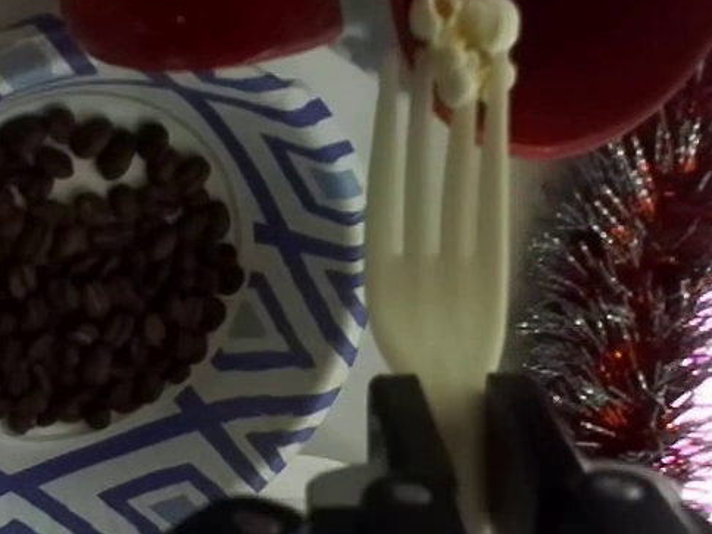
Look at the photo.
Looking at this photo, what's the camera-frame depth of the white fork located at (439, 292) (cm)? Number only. 17.6
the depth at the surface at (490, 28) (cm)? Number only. 17.1
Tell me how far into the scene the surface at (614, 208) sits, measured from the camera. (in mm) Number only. 365
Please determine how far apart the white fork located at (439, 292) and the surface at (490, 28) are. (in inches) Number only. 1.6
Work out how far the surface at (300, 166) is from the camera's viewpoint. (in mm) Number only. 277
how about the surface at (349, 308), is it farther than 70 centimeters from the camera No
